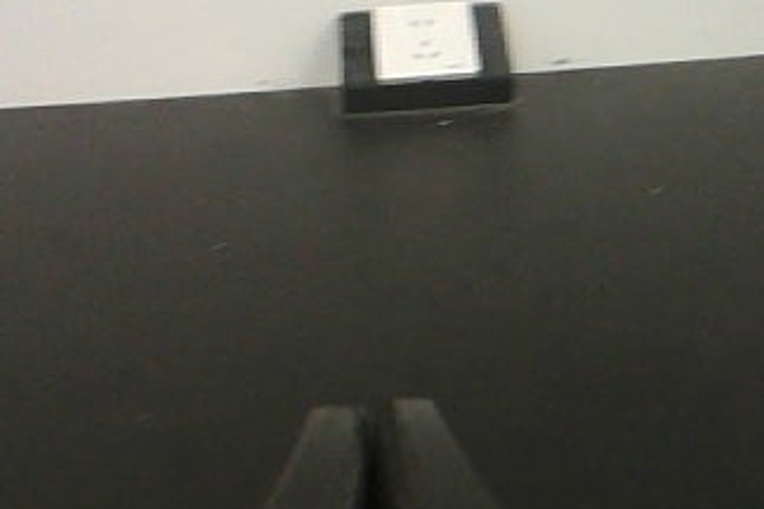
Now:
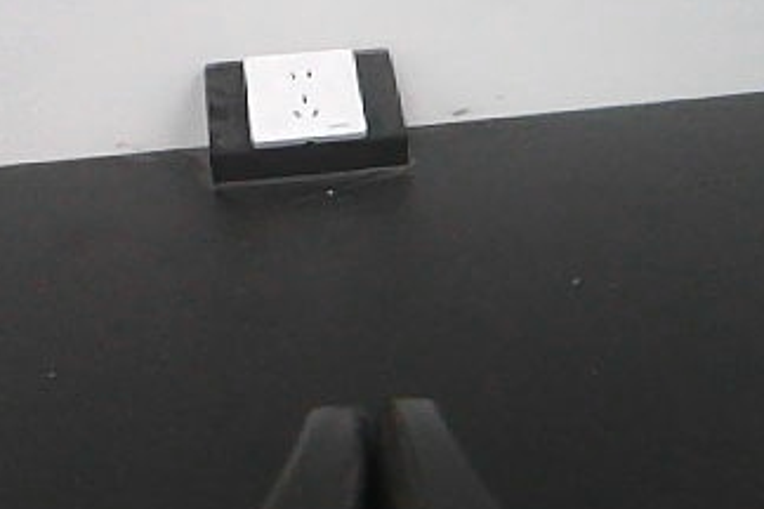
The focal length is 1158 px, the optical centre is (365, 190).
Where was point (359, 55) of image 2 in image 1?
[474, 7]
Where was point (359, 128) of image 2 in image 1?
[472, 69]
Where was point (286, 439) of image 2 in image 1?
[412, 296]
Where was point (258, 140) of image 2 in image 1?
[381, 78]
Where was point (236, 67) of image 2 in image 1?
[365, 15]
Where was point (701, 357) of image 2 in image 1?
[762, 249]
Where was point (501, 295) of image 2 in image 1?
[593, 202]
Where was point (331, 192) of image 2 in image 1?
[446, 122]
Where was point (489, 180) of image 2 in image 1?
[586, 116]
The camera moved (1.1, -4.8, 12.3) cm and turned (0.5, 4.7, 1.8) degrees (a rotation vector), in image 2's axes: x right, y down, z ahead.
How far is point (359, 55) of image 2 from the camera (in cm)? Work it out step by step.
In image 1: (474, 7)
Lens distortion: small
Corrected for the turn = (474, 7) rotated by (-0.5, -4.7, -1.8) degrees = (373, 16)
Parallax in y = 16 − 55 = -39 px
Pixels from centre = 16 − 190 = -174 px
Depth = (focal length × move down − pixels from centre × move ahead) / parallax = (1158 × (-4.8) − (-174) × 12.3) / (-39) = (-5558.4 − (-2140.2)) / (-39) = -3418.2 / (-39) = 87.6 cm
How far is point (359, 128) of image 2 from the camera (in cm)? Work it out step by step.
In image 1: (472, 69)
Lens distortion: small
Corrected for the turn = (472, 69) rotated by (-0.5, -4.7, -1.8) degrees = (373, 78)
Parallax in y = 78 − 128 = -50 px
Pixels from centre = 78 − 190 = -112 px
Depth = (focal length × move down − pixels from centre × move ahead) / parallax = (1158 × (-4.8) − (-112) × 12.3) / (-50) = (-5558.4 − (-1377.6)) / (-50) = -4180.8 / (-50) = 83.6 cm
